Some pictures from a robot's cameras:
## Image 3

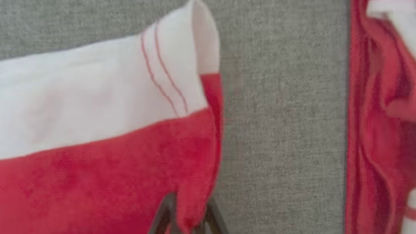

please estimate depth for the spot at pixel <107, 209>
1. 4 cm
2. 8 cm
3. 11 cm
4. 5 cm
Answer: 3.
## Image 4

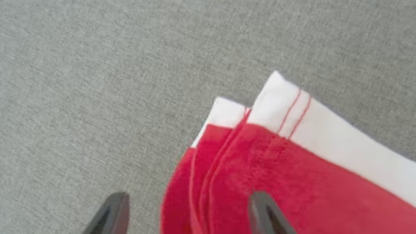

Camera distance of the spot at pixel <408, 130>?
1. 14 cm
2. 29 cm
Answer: 1.
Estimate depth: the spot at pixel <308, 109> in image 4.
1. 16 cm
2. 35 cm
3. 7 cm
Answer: 1.
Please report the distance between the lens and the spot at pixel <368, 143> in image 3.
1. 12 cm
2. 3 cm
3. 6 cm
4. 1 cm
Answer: 1.
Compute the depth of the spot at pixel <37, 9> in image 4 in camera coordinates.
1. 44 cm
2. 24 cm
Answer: 2.
